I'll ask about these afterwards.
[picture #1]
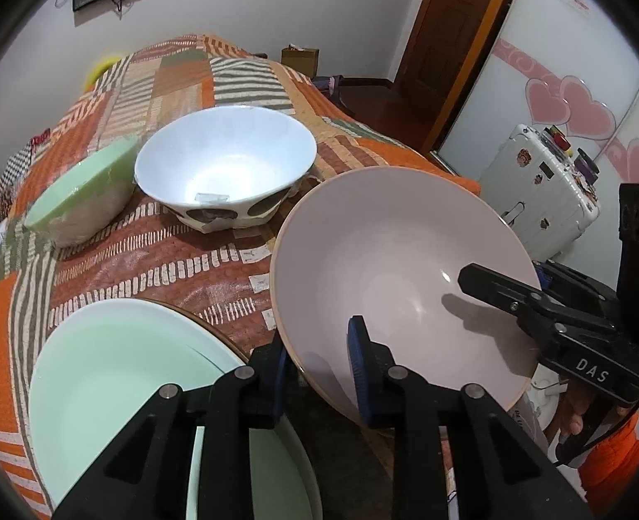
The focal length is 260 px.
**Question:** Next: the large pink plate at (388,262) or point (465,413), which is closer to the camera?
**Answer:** point (465,413)

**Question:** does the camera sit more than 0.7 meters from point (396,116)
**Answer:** yes

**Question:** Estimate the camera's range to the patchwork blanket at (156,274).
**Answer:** approximately 0.146 meters

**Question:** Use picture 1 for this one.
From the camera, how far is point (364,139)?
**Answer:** approximately 0.251 meters

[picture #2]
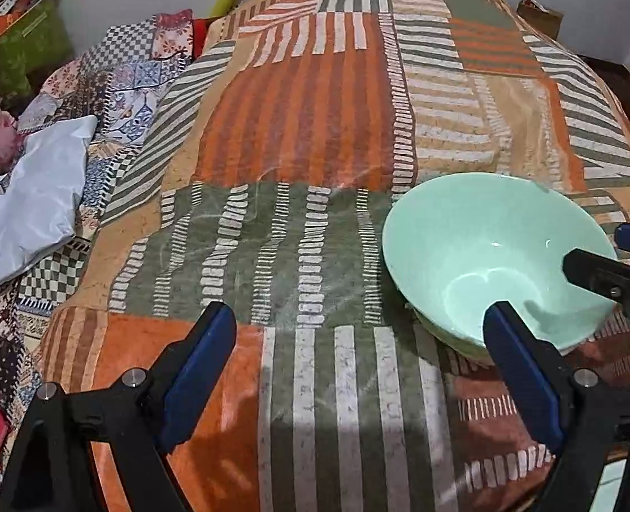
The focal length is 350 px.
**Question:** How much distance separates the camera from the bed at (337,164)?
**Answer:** approximately 0.267 meters

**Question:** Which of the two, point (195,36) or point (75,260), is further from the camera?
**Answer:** point (195,36)

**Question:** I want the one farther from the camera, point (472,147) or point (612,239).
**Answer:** point (472,147)

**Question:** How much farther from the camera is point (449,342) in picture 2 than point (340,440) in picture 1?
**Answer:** 0.064 meters

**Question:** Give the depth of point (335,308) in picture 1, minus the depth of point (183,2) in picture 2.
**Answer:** -0.945 meters

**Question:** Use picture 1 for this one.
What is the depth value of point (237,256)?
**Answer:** approximately 0.163 meters

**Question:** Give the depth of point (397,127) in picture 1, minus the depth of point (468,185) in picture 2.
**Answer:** 1.284 meters

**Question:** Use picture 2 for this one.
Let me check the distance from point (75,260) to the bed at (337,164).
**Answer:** approximately 0.441 meters

